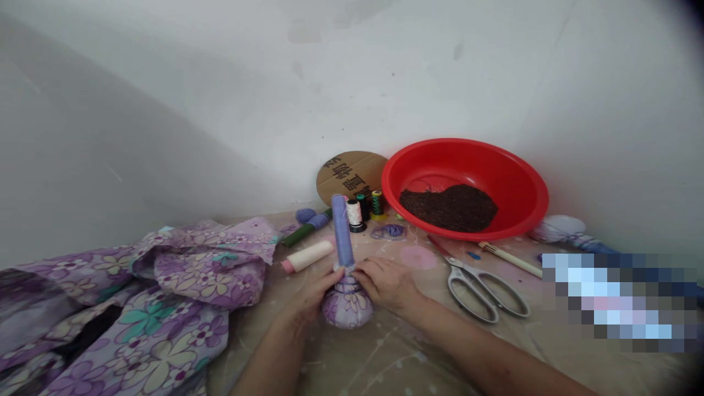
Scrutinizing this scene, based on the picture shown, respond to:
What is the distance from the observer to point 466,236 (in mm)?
400

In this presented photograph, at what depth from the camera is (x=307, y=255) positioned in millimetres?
393

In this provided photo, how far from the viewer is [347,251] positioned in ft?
0.996

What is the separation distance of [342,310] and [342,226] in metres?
0.159

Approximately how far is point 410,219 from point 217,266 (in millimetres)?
403

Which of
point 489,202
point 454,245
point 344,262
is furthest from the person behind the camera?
point 489,202

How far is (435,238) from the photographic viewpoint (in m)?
0.452

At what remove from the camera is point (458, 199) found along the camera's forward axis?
0.533 metres

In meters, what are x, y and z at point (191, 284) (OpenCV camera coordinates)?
(-0.243, 0.183, 0.270)

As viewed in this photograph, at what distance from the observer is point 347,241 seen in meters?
0.310

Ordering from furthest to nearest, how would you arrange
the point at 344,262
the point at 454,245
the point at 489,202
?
1. the point at 489,202
2. the point at 454,245
3. the point at 344,262

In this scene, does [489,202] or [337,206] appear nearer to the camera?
[337,206]

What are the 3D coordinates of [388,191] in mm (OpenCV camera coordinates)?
(111, -15, 449)

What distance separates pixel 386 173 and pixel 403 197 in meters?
0.143

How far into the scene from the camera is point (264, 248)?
1.349 ft

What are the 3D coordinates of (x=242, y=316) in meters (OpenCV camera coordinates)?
(-0.191, 0.295, 0.318)

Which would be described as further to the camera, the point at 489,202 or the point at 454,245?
the point at 489,202

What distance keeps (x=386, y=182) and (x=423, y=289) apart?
1.042 feet

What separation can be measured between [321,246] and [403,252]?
201 millimetres

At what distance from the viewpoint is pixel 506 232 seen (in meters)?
0.396

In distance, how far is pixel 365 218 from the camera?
0.579 m

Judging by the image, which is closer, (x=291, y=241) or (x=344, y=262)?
(x=344, y=262)

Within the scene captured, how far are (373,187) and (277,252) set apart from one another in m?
0.392
